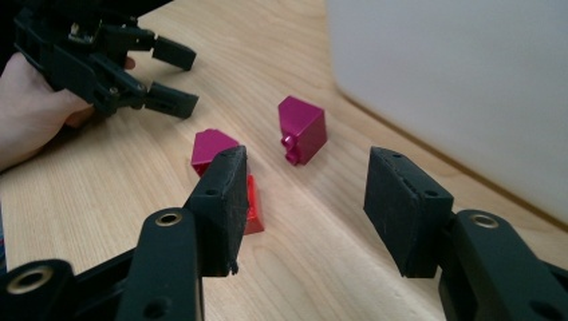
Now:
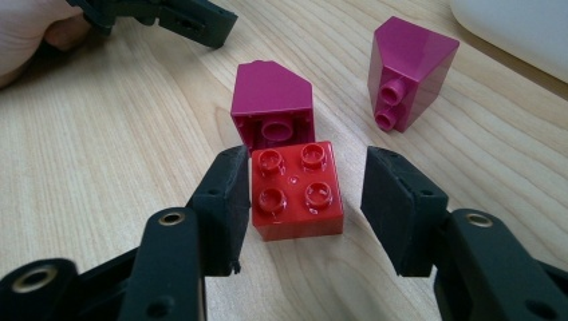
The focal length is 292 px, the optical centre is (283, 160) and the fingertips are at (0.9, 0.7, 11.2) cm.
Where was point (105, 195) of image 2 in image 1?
[112, 225]
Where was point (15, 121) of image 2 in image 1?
[42, 181]
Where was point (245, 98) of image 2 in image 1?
[201, 153]
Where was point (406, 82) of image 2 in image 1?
[293, 135]
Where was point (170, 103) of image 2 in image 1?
[155, 159]
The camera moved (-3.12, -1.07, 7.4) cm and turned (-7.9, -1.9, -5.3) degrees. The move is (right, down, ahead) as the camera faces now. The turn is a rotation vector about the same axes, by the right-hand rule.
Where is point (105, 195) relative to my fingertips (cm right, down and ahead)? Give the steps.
Match in image 1: (112, 225)
Lens distortion: small
Without the rotation = (112, 225) rotated by (7.9, 1.9, 5.3) degrees = (124, 168)
Parallax in y = 168 - 195 = -27 px
Pixels from centre = 168 - 160 = 8 px
Depth = (focal length * move down - pixels from centre * move ahead) / parallax = (292 * (-1.07) - 8 * 7.4) / (-27) = (-312.44 - 59.2) / (-27) = -371.64 / (-27) = 13.8 cm
Right of the camera = (x - centre x) * depth / focal length = (105 - 283) * 13.8 / 292 = -8.4 cm
Down from the camera = (y - centre y) * depth / focal length = (195 - 160) * 13.8 / 292 = 1.7 cm
From the fingertips = (right, down, depth) - fingertips = (-8.4, 1.7, 13.8) - (0.9, 0.7, 11.2) = (-9.3, 1.0, 2.6) cm
Would the fingertips close on that exact spot? no
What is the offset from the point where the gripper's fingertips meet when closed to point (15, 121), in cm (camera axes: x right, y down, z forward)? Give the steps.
Match in image 1: (42, 181)
Lens distortion: small
Without the rotation = (42, 181) rotated by (7.9, 1.9, 5.3) degrees = (58, 119)
Parallax in x = 58 - 15 = 43 px
Pixels from centre = 58 - 283 = -225 px
Depth = (focal length * move right - pixels from centre * move ahead) / parallax = (292 * (-3.12) - (-225) * 7.4) / 43 = (-911.04 - (-1665)) / 43 = 753.96 / 43 = 17.5 cm
Right of the camera: about -16.2 cm
Down from the camera: about -2.4 cm
From the fingertips = (right, down, depth) - fingertips = (-16.2, -2.4, 17.5) - (0.9, 0.7, 11.2) = (-17.1, -3.1, 6.3) cm
Would the fingertips close on that exact spot? no
